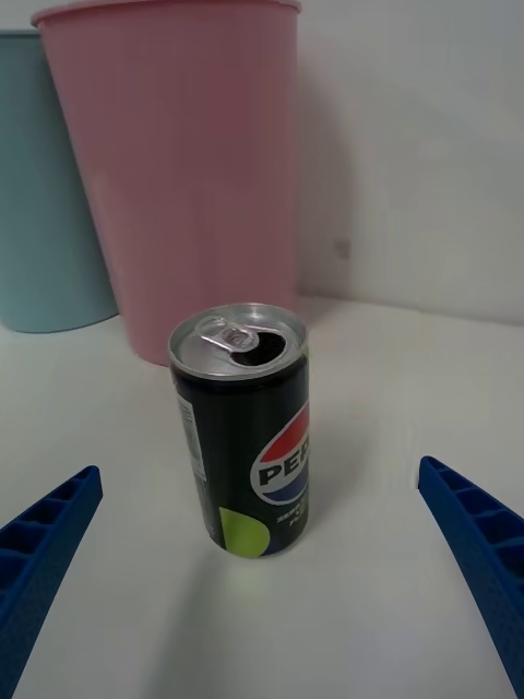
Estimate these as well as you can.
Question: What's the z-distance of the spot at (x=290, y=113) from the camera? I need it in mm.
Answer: 274

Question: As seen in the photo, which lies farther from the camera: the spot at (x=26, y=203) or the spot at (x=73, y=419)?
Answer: spot at (x=26, y=203)

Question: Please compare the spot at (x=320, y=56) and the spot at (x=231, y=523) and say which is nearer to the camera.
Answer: spot at (x=231, y=523)

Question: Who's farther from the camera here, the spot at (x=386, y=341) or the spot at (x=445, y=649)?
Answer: spot at (x=386, y=341)

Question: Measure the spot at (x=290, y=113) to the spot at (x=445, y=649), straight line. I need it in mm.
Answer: 293

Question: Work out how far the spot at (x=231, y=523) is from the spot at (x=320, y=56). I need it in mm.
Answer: 332

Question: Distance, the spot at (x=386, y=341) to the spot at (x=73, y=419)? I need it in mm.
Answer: 238

